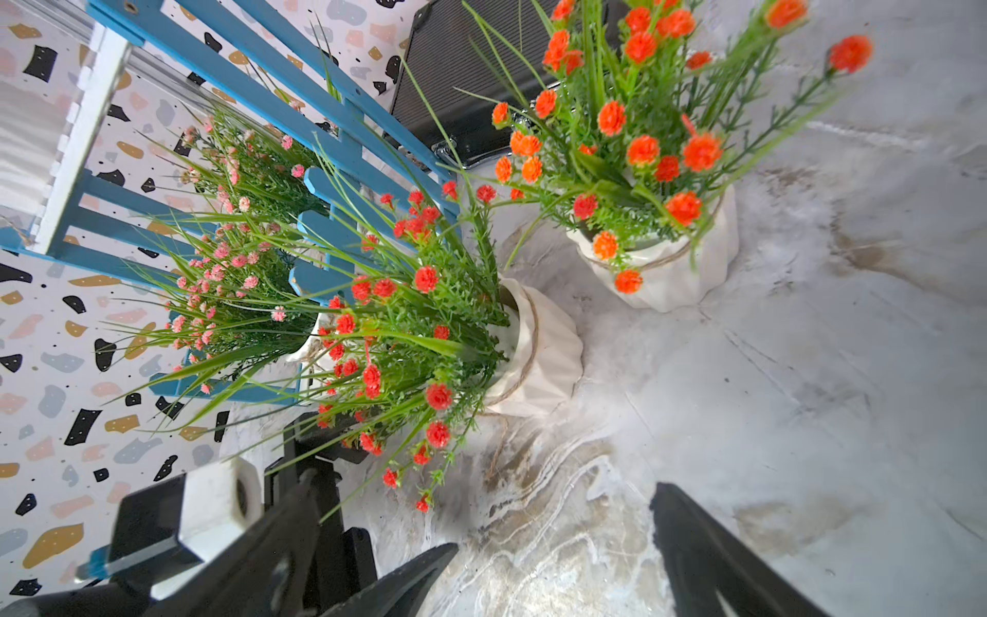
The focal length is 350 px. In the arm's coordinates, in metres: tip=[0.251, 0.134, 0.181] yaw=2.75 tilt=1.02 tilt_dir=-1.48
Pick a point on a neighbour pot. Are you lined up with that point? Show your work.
Neighbour pot: pixel (676, 284)
Where the gripper would land if lowered vertically: (649, 481)
Gap right in the image ≈ 0.042 m
Gap up in the image ≈ 0.100 m
Image right, in the arm's axes = (cos(yaw), sin(yaw)) = (cos(2.75), sin(2.75)) = (-0.924, 0.382)
Image up, in the arm's axes = (-sin(yaw), cos(yaw)) = (-0.382, -0.924)
Move = gap right × image right + gap up × image up = 0.042 × (-0.924, 0.382) + 0.100 × (-0.382, -0.924) = (-0.077, -0.076) m
New position = tip + move = (0.251, 0.134) + (-0.077, -0.076) = (0.174, 0.058) m
Distance to move = √((-0.077)² + (-0.076)²) = 0.108 m
Lined up (within 0.02 m)? 0.108 ≥ 0.02, so no
